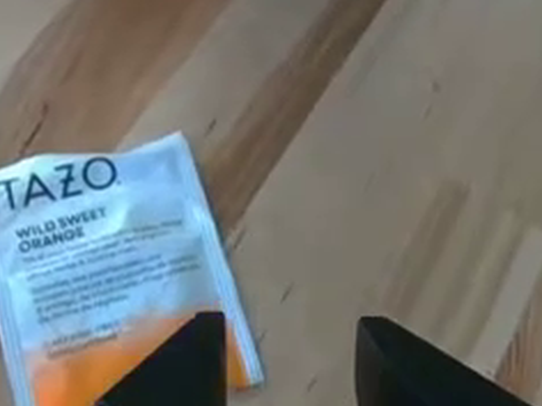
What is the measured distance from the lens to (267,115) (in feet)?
0.80

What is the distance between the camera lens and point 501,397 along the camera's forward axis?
7.9 centimetres

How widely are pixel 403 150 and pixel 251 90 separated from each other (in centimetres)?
5.3

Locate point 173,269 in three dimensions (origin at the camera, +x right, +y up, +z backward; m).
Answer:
(-0.028, -0.019, -0.212)

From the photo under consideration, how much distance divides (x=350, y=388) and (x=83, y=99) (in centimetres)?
12.0

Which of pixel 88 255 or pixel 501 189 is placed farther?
pixel 501 189

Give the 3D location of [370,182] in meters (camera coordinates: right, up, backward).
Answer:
(0.031, 0.006, -0.239)

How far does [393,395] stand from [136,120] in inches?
6.44

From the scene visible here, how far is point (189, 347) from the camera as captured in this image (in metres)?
0.09

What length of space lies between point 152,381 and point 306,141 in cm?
16.8

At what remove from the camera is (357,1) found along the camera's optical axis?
268mm

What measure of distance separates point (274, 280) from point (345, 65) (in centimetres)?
8.2

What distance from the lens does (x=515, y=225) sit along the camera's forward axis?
0.24 metres

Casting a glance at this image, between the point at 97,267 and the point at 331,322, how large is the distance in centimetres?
6.9

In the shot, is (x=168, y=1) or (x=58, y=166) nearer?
(x=58, y=166)

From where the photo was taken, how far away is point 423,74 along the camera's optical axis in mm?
259

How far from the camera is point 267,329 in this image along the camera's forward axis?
21.4cm

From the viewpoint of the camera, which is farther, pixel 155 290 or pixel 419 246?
pixel 419 246

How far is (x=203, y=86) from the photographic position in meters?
0.24

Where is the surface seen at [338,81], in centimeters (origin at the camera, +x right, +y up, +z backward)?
(2.2, 4.1, -25.2)

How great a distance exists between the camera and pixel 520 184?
0.25 metres
